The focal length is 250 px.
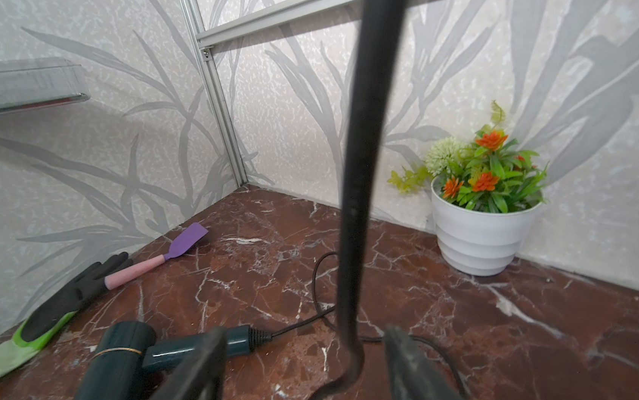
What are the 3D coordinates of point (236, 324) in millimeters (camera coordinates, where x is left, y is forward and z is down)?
(125, 378, 173)

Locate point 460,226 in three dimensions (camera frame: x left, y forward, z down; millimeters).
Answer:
(-188, 356, 32)

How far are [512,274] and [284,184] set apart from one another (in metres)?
0.54

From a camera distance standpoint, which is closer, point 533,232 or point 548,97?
point 548,97

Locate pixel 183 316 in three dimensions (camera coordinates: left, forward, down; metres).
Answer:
(0.222, 0.404, 0.175)

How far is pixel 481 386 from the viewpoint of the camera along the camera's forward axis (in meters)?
0.28

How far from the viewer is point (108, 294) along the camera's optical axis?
1.534ft

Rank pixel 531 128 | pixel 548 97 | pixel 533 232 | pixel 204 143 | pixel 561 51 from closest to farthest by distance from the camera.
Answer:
1. pixel 561 51
2. pixel 548 97
3. pixel 531 128
4. pixel 533 232
5. pixel 204 143

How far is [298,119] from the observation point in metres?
0.60

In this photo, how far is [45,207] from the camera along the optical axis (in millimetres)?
495

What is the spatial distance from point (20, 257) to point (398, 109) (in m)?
0.79

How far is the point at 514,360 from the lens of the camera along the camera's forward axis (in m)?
0.30

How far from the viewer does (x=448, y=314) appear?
0.35m

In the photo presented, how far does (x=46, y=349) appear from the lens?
384mm

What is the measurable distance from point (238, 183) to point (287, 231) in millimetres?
368

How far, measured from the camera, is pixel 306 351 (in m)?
0.34

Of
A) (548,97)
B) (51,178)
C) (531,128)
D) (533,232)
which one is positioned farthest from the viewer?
(51,178)

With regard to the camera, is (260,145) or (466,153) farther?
(260,145)

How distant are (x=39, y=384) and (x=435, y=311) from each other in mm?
561

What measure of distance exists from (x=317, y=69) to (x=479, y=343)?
1.614ft

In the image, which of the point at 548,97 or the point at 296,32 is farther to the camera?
the point at 296,32

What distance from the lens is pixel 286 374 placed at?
316 millimetres

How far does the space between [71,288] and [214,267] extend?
275 mm
